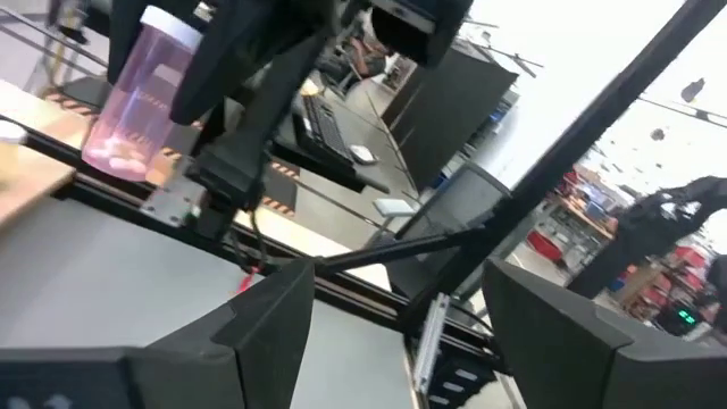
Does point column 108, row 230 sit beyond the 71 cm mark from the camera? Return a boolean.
false

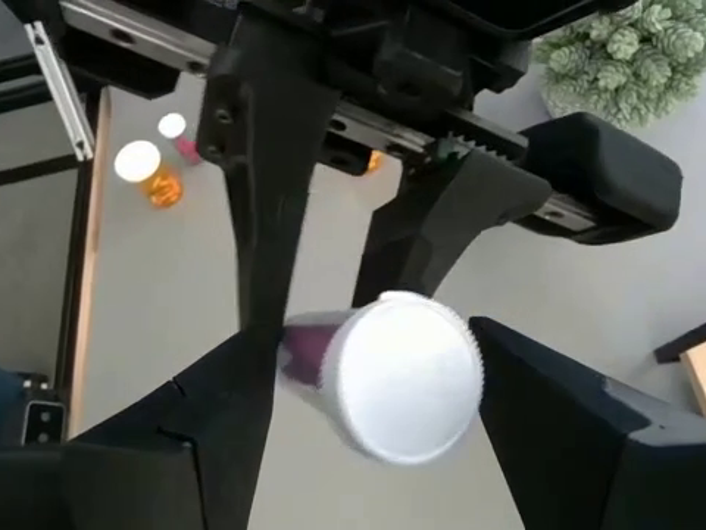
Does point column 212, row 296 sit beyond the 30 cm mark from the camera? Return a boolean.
true

